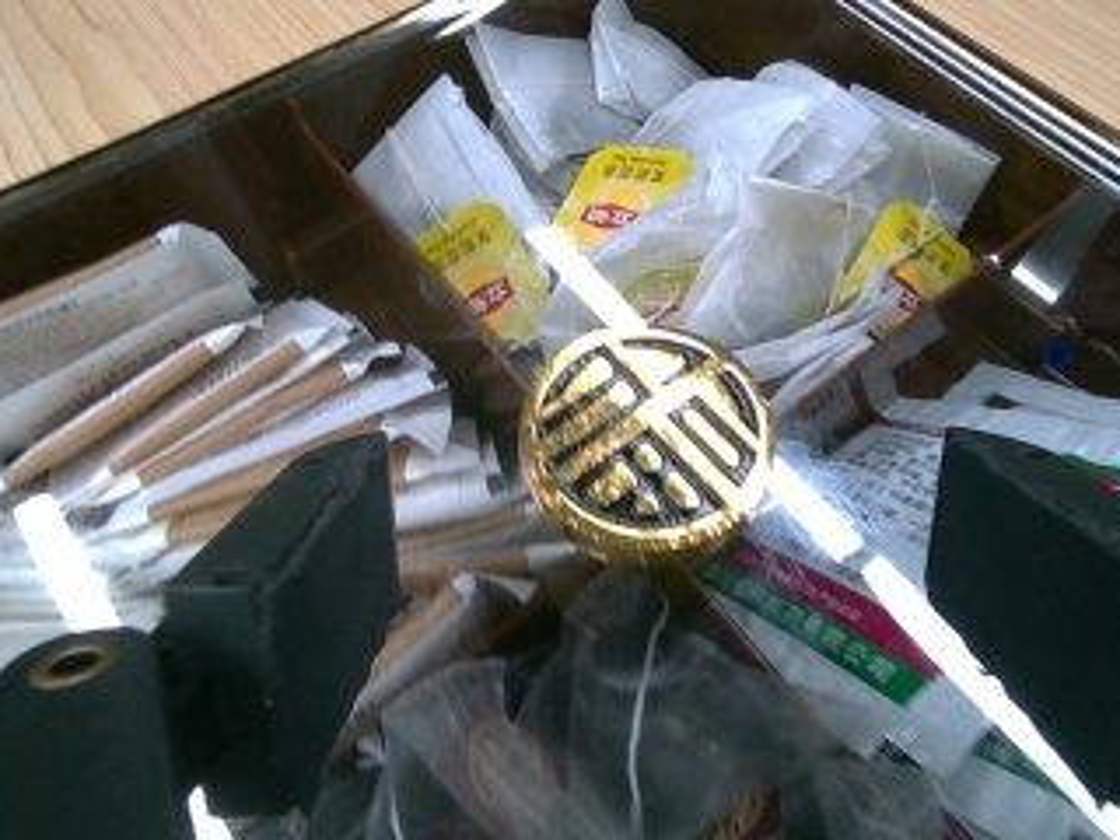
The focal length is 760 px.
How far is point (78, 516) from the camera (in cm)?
14.0
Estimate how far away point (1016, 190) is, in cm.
17.4
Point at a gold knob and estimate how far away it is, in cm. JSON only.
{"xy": [652, 442], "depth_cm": 9.5}
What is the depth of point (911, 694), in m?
0.12
